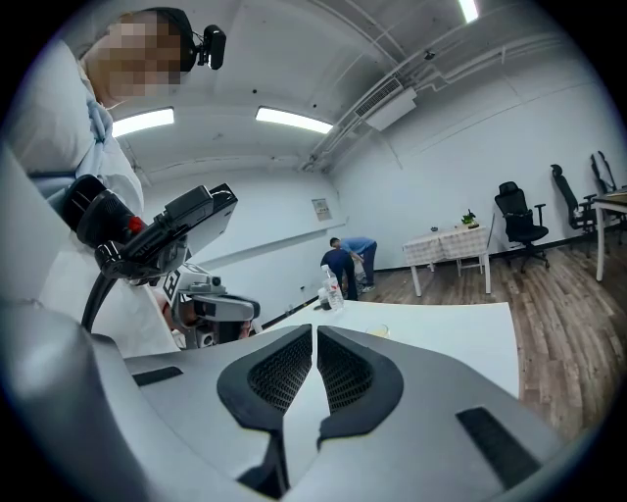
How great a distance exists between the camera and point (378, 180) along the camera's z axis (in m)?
2.843

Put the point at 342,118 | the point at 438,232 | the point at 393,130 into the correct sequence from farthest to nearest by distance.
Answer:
the point at 393,130
the point at 342,118
the point at 438,232

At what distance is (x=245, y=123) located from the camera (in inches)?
68.97

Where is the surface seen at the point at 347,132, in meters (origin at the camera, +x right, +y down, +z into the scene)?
(0.666, -2.377, 2.441)

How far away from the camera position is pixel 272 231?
275.6 cm

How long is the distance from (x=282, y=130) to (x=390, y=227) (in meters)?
2.865

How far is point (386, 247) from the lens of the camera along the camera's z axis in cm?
314.8

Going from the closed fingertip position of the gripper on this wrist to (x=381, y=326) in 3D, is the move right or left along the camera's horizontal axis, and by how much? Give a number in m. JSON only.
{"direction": "right", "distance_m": 0.173}

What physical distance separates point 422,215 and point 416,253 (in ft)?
4.242

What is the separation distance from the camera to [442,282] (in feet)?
5.819

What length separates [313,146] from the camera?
9.507 feet

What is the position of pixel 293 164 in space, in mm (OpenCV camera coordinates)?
(-464, -2022, 3088)

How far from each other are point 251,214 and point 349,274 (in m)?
2.028

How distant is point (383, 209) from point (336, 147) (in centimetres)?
192.0

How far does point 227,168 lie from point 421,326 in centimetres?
336.9

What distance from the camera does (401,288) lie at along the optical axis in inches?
88.34

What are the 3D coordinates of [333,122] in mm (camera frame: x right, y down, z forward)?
(399, -2626, 2406)

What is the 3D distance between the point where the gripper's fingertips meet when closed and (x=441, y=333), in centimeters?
42.2

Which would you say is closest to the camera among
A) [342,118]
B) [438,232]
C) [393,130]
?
[438,232]

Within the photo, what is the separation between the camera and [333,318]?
2.045 ft

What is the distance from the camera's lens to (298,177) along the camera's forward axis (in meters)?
3.243

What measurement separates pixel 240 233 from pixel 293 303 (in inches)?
64.48

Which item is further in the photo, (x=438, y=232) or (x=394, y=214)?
(x=394, y=214)

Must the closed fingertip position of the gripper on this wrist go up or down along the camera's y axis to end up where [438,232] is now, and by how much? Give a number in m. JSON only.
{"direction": "up", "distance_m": 0.318}

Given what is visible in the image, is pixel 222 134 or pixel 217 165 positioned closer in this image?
pixel 222 134

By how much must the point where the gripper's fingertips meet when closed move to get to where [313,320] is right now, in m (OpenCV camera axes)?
(0.008, 0.267, 0.560)

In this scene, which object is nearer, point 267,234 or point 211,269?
point 211,269
